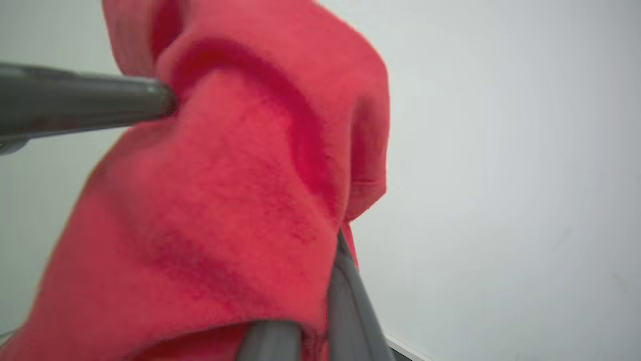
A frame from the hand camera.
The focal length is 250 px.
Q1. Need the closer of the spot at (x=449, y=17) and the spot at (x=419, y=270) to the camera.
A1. Going with the spot at (x=449, y=17).

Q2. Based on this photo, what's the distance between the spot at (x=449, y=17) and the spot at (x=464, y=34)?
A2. Around 4.7cm, point to point.

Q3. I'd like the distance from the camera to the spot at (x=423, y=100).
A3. 53.4cm or so.

